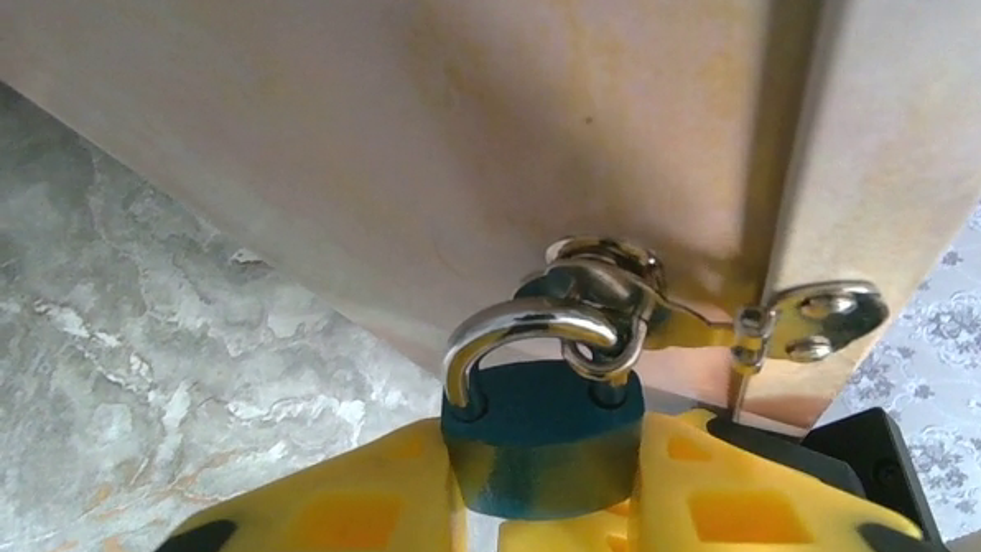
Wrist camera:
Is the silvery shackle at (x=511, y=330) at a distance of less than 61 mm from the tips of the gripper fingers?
Yes.
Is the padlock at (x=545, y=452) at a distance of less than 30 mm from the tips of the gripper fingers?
Yes.
